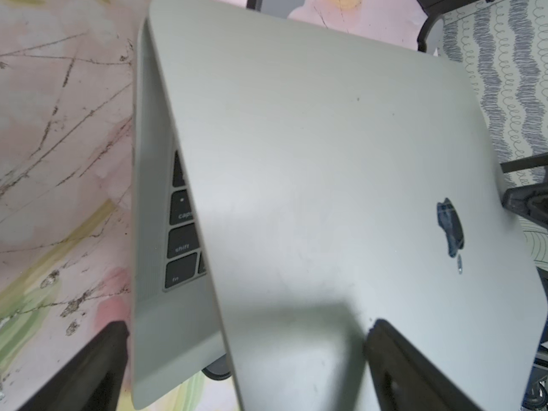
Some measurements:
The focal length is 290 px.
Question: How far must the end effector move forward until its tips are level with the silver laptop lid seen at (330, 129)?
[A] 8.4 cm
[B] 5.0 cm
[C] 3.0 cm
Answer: [B] 5.0 cm

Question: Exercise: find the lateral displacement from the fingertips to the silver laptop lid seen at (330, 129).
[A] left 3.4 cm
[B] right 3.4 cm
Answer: [B] right 3.4 cm

